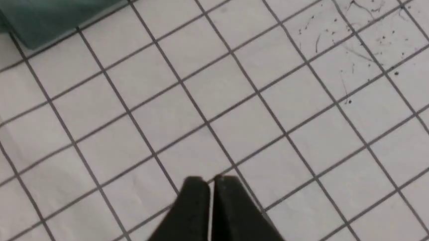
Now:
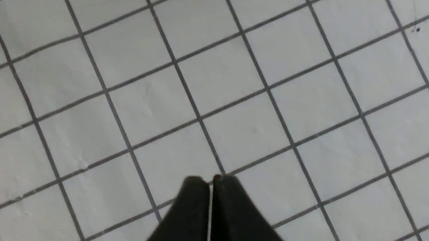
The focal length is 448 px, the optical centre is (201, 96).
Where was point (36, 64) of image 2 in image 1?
[39, 173]
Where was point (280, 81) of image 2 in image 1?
[245, 158]
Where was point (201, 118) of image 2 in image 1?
hidden
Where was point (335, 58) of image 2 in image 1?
[286, 134]
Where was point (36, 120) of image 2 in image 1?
[43, 220]
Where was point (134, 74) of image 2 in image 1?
[121, 170]
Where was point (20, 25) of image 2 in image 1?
[23, 142]
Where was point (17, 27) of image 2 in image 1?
[21, 144]
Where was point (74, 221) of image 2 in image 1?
out of view
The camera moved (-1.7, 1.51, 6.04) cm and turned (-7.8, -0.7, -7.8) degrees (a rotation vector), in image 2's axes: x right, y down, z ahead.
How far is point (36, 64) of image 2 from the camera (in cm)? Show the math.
Same point in image 1: (39, 173)
Lens distortion: small
With the camera's turn undone = (39, 173) rotated by (7.8, 0.7, 7.8) degrees = (42, 89)
Parallax in y = 89 - 64 = 25 px
Pixels from centre = 89 - 96 = -7 px
Depth = (focal length * move down - pixels from centre * move ahead) / parallax = (448 * 1.51 - (-7) * 6.04) / 25 = (676.48 - (-42.28)) / 25 = 718.76 / 25 = 28.8 cm
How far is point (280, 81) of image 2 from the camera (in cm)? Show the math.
Same point in image 1: (245, 158)
Lens distortion: small
With the camera's turn undone = (245, 158) rotated by (7.8, 0.7, 7.8) degrees = (245, 103)
Parallax in x = 245 - 280 = -35 px
Pixels from centre = 245 - 201 = 44 px
Depth = (focal length * move right - pixels from centre * move ahead) / parallax = (448 * (-1.7) - 44 * 6.04) / (-35) = (-761.6 - 265.76) / (-35) = -1027.36 / (-35) = 29.4 cm
